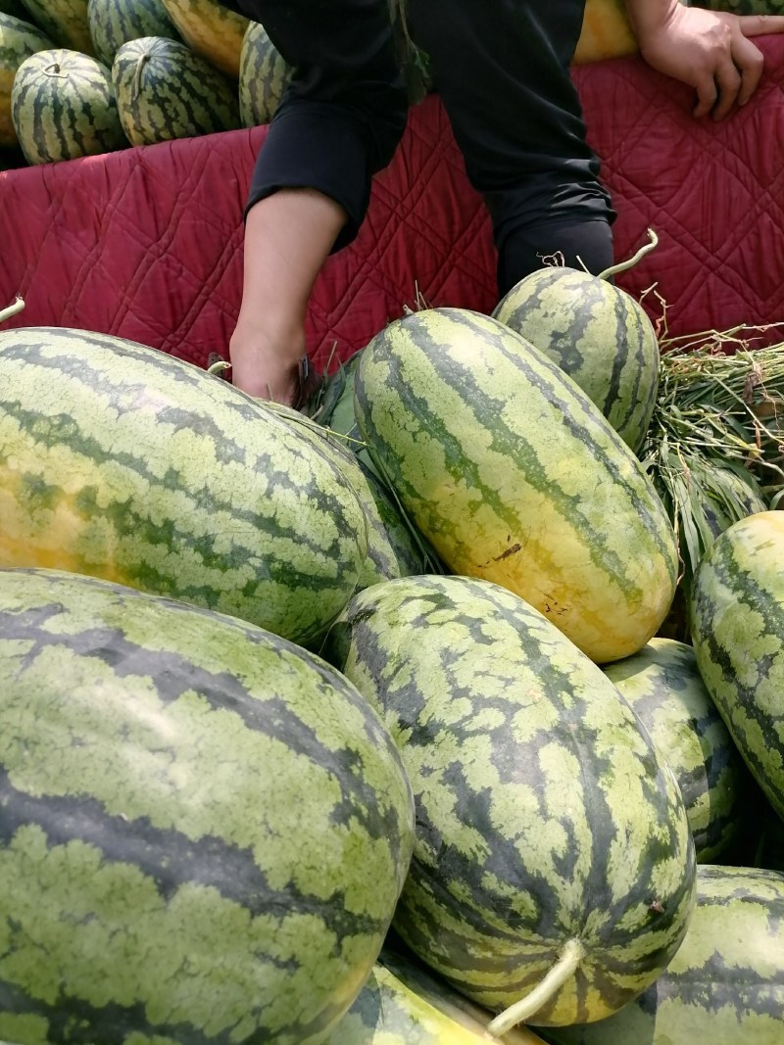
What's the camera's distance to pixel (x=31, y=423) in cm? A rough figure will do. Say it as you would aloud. Eighty-five centimetres.
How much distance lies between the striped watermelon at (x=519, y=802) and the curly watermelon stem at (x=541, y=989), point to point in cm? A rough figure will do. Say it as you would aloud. Twelve centimetres.
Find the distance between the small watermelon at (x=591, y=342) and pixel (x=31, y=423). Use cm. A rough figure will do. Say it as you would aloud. Fifty-six centimetres.
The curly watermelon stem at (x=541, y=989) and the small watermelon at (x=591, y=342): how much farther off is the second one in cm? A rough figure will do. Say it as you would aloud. Thirty-nine centimetres.
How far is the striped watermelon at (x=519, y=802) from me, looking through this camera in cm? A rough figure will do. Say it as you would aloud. Eighty centimetres.
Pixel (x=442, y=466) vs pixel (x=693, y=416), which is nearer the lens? Pixel (x=442, y=466).
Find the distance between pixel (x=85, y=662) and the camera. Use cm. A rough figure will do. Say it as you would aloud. Seventy-two centimetres.
